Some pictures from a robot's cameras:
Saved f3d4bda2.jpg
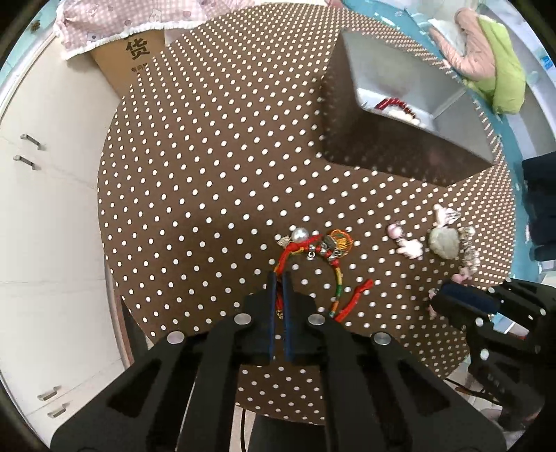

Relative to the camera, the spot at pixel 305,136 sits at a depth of 15 centimetres.
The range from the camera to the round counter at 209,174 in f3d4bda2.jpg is 14 centimetres.
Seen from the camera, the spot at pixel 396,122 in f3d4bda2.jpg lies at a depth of 10 centimetres.
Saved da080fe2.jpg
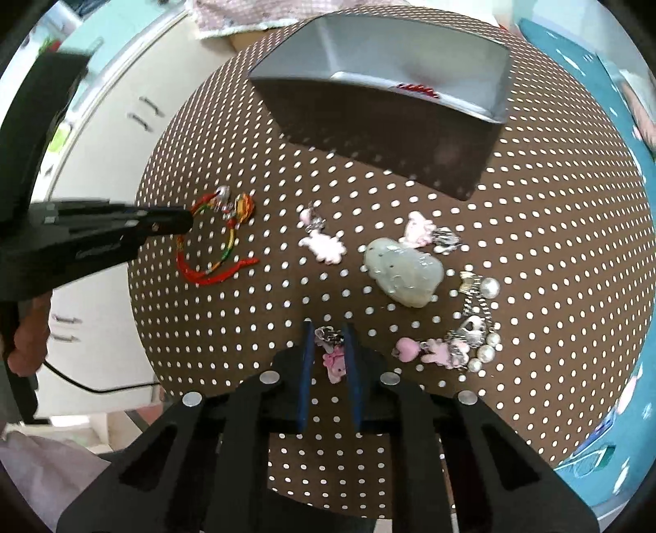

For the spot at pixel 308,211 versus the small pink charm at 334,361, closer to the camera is the small pink charm at 334,361.
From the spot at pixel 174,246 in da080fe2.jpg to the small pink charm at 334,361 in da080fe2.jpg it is 15 centimetres.
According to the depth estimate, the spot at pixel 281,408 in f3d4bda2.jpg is 12 centimetres from the camera.
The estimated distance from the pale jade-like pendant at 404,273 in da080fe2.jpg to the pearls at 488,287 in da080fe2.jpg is 5 centimetres.
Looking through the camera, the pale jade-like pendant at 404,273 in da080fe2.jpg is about 12 centimetres away.
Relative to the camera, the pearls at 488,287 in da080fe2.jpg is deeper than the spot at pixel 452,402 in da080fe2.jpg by 5 centimetres.
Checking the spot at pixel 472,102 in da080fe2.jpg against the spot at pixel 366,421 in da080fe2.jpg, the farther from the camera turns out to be the spot at pixel 472,102 in da080fe2.jpg.
